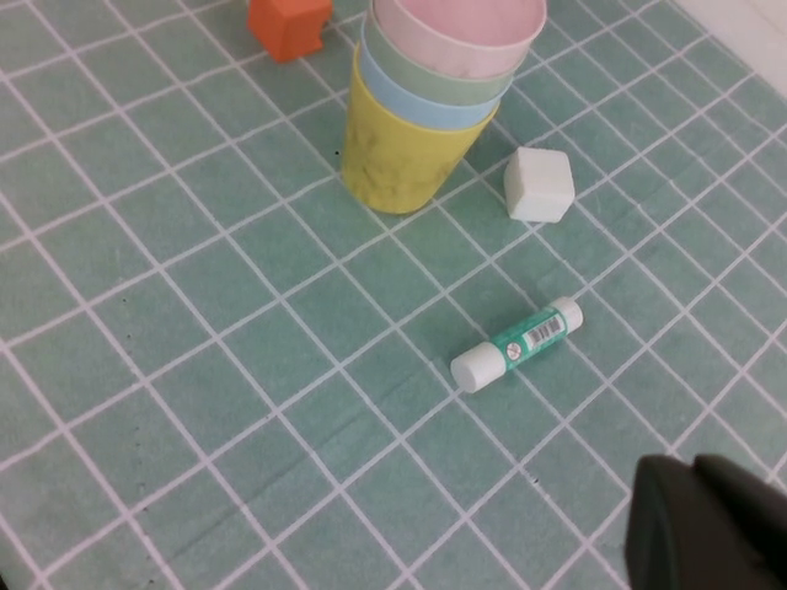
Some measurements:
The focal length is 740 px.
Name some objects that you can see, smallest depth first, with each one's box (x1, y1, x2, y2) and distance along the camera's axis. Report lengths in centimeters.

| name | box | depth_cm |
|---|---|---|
| pink cup | [373, 0, 547, 80] | 30.8 |
| green cup | [365, 5, 516, 106] | 32.9 |
| blue cup | [359, 23, 502, 130] | 34.4 |
| green glue stick | [450, 297, 584, 393] | 38.0 |
| yellow cup | [342, 48, 497, 214] | 38.3 |
| white block | [504, 148, 575, 222] | 44.1 |
| orange block | [248, 0, 332, 63] | 45.5 |

